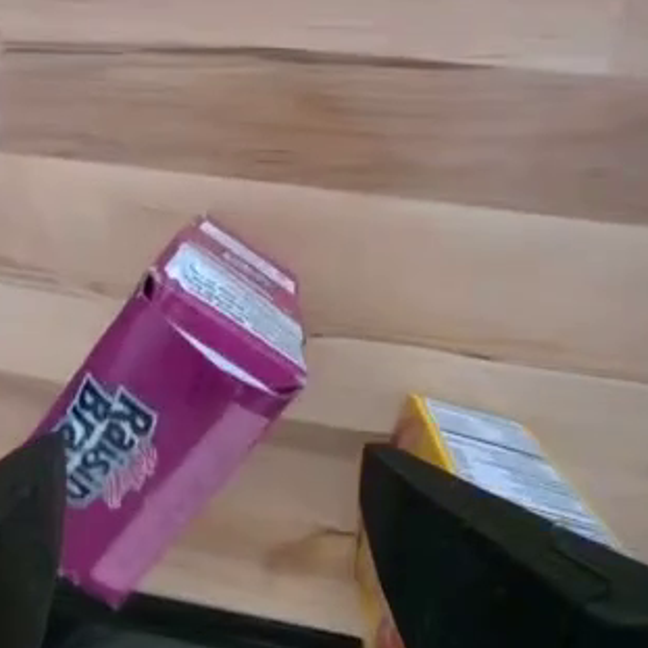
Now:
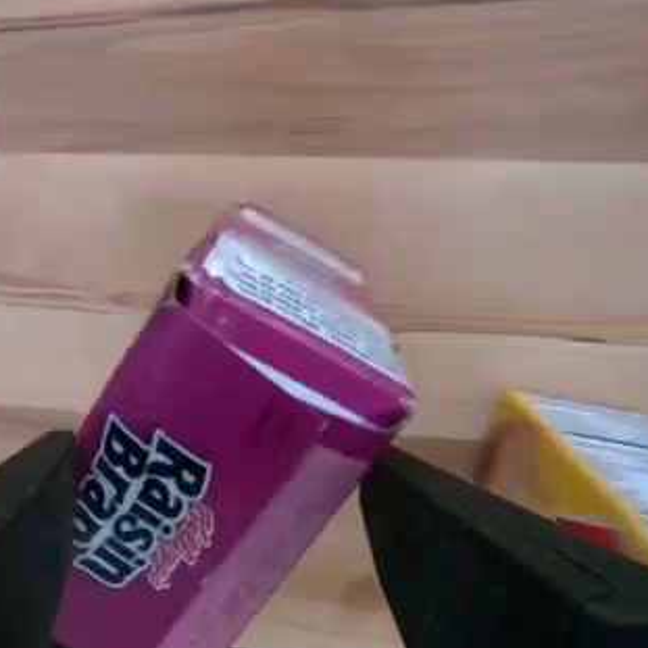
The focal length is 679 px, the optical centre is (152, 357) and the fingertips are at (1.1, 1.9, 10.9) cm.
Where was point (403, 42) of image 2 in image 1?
[342, 94]
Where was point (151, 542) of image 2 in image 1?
[108, 471]
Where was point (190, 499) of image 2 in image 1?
[140, 438]
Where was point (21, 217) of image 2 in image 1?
[17, 210]
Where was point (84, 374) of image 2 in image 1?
[60, 349]
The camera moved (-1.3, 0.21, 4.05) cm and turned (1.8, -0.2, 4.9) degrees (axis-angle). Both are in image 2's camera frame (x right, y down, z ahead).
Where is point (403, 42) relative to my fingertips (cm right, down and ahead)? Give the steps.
Same point in image 1: (342, 94)
Lens distortion: small
Corrected for the turn = (342, 94) rotated by (-1.8, 0.2, -4.9) degrees = (320, 103)
Shift in x = 320 - 403 = -83 px
Pixels from centre = 320 - 152 = 168 px
Depth = (focal length · move right - pixels from centre · move ahead) / shift = (679 · (-1.3) - 168 · 4.05) / (-83) = (-882.7 - 680.4) / (-83) = -1563.1 / (-83) = 18.8 cm
Right of the camera = (x - centre x) · depth / focal length = (403 - 152) · 18.8 / 679 = 6.9 cm
Down from the camera = (y - centre y) · depth / focal length = (42 - 357) · 18.8 / 679 = -8.7 cm
From the fingertips = (right, down, depth) - fingertips = (6.9, -8.7, 18.8) - (1.1, 1.9, 10.9) = (5.8, -10.6, 7.9) cm
Between the fingers? no
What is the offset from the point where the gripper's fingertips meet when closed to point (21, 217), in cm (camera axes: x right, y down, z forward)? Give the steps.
Same point in image 1: (17, 210)
Lens distortion: small
Corrected for the turn = (17, 210) rotated by (-1.8, 0.2, -4.9) degrees = (9, 244)
Shift in y = 244 - 217 = 27 px
Pixels from centre = 244 - 357 = -113 px
Depth = (focal length · move down - pixels from centre · move ahead) / shift = (679 · 0.21 - (-113) · 4.05) / 27 = (142.59 - (-457.65)) / 27 = 600.24 / 27 = 22.2 cm
Right of the camera = (x - centre x) · depth / focal length = (21 - 152) · 22.2 / 679 = -4.3 cm
Down from the camera = (y - centre y) · depth / focal length = (217 - 357) · 22.2 / 679 = -4.6 cm
From the fingertips = (right, down, depth) - fingertips = (-4.3, -4.6, 22.2) - (1.1, 1.9, 10.9) = (-5.4, -6.5, 11.3) cm
Between the fingers? no
